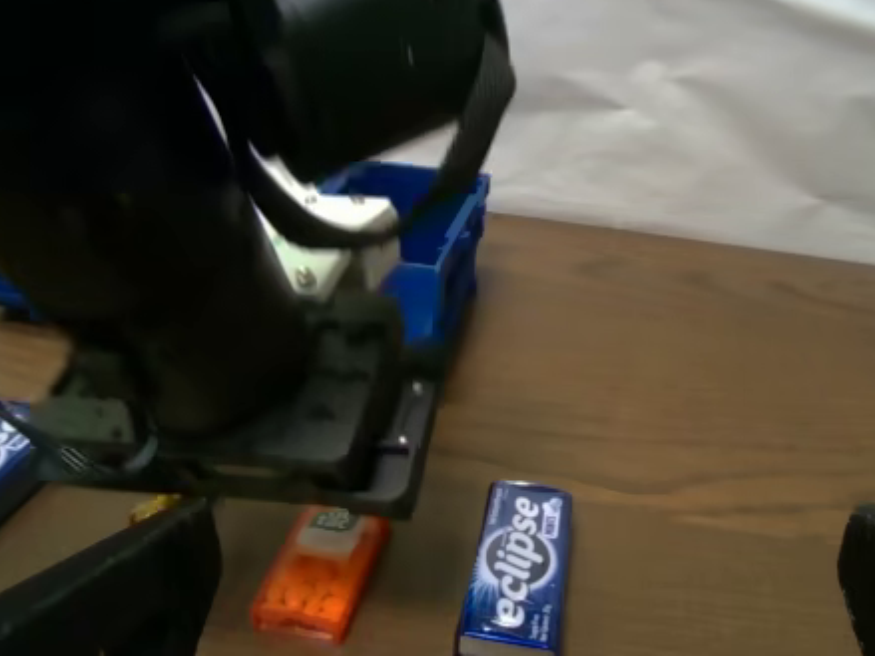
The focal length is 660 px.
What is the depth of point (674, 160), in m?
0.580
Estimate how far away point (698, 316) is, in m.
0.498
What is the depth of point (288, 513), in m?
0.301
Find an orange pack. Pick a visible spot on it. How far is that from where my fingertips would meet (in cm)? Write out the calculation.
Where the fingertips would meet: at (538, 503), depth ≈ 9.9 cm
Orange pack: at (315, 579), depth ≈ 25.8 cm
Forward = object depth − fingertip depth = 25.8 − 9.9 = 15.9 cm
Right of the fingertips ≈ -8.8 cm
Down from the fingertips ≈ 7.9 cm
Distance = √(forward² + right² + down²) = √(15.9² + (-8.8)² + 7.9²) = 19.8 cm
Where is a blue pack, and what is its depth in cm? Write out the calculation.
Location: (511, 615)
Opposite edges: (475, 567), (566, 577)
Size in the image = √((566 − 475)² + (577 − 567)²) = 92 px
Physical size ≈ 3.6 cm
Distance from the camera = focal length × physical size ÷ size in the image = 660 × 3.6 ÷ 92 = 25.8 cm
